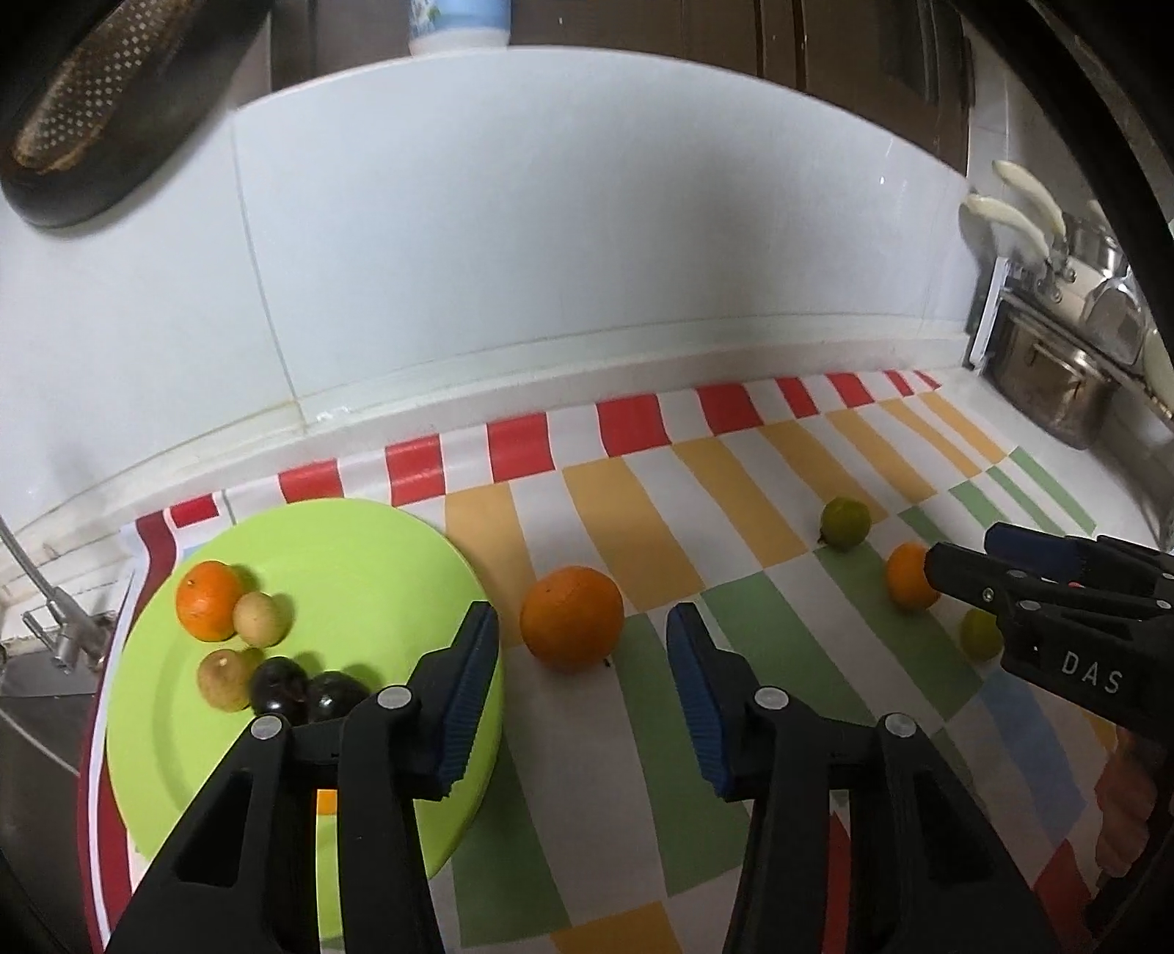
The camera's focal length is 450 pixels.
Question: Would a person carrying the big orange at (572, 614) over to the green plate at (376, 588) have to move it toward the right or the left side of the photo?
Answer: Left.

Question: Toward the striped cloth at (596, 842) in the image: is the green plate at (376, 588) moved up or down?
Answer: Down.

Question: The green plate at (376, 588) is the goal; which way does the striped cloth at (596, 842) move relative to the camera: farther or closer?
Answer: Farther.

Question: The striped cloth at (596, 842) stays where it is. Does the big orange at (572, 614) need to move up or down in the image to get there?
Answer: Down.

